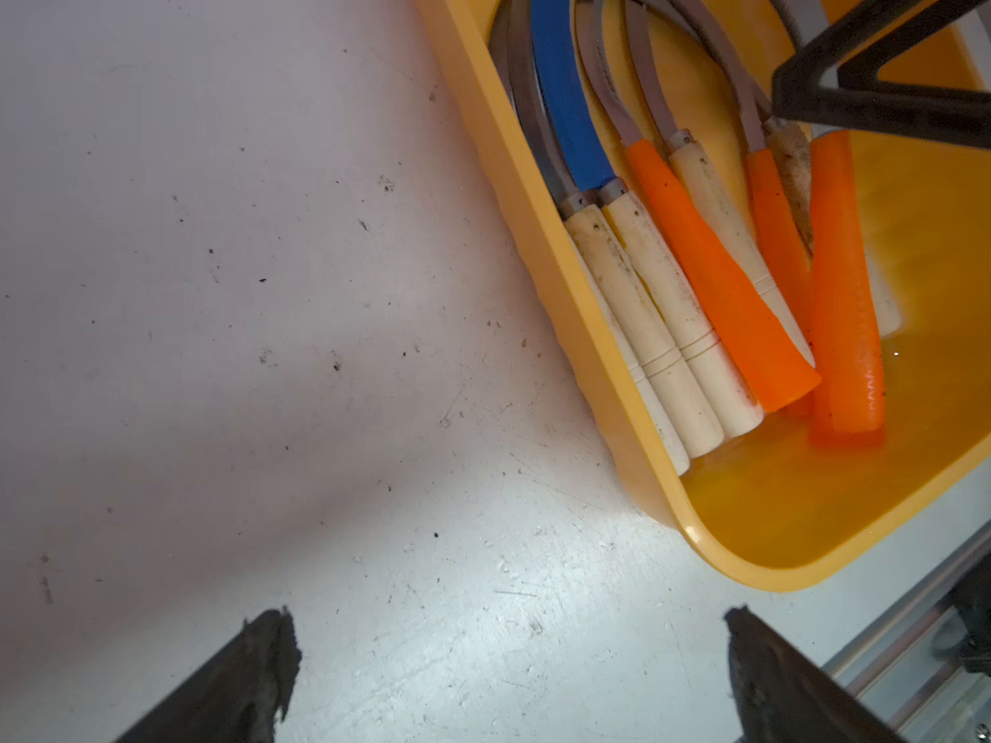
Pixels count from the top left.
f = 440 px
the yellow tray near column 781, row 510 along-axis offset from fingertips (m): 0.091
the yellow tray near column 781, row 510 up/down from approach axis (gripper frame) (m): down 0.047
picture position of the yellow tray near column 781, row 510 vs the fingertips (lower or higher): higher
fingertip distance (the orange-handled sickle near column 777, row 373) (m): 0.183
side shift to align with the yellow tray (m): right 0.127
